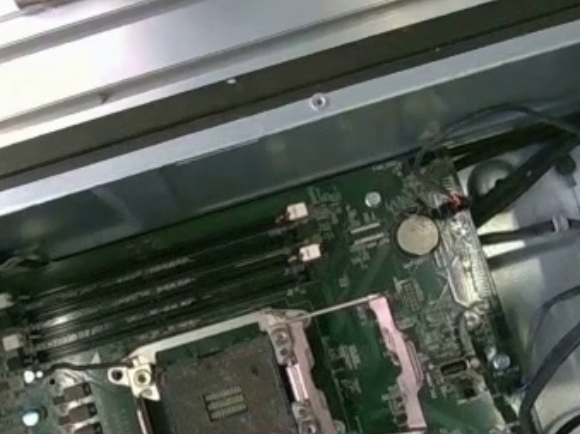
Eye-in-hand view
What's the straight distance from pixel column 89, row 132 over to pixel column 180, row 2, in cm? Roughly 20.8 cm in a straight line.
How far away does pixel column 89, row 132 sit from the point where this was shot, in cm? About 19.1 cm.
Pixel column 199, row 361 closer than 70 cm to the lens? yes
